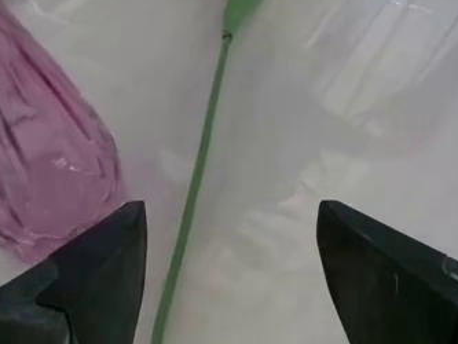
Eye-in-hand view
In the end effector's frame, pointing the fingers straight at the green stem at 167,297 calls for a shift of 2.1 cm to the left and 6.9 cm down.
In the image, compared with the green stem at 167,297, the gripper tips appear higher.
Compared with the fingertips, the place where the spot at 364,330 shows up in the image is lower.
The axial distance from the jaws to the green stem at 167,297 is 5.9 cm.
